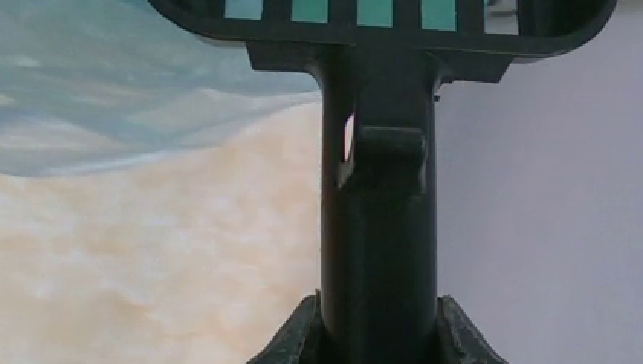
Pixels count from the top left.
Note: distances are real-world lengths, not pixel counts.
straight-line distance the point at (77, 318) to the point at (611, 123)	445 millimetres
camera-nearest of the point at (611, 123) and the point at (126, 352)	the point at (126, 352)
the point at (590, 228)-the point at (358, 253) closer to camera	the point at (358, 253)
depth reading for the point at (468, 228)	597 millimetres
